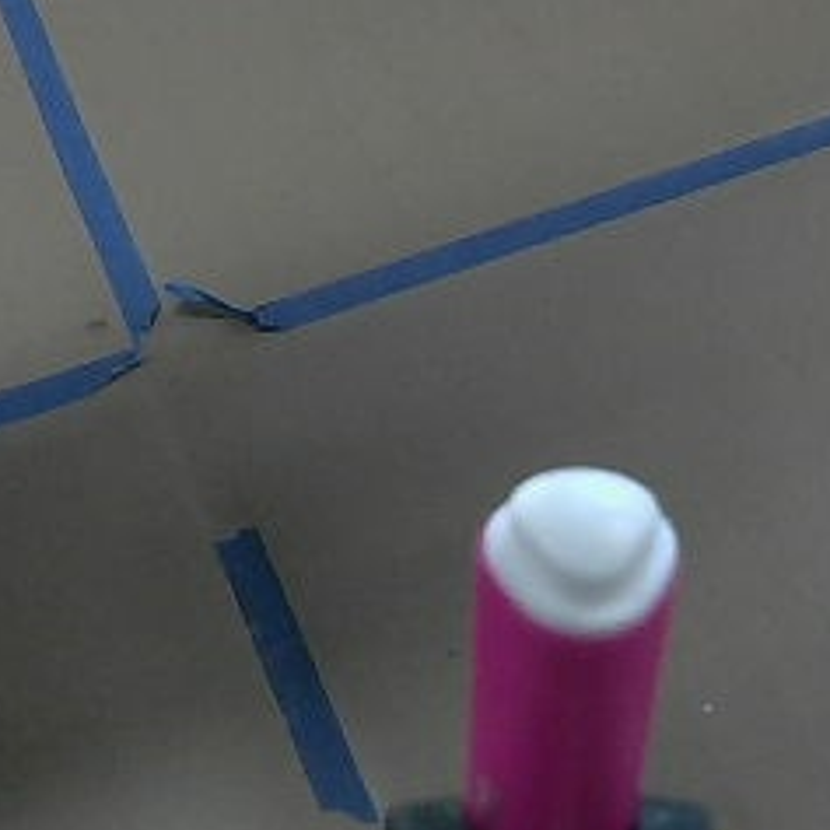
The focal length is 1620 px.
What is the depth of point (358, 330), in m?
0.40
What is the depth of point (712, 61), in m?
0.46
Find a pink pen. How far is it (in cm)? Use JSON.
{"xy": [579, 551], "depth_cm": 12.4}
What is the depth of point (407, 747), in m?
0.33
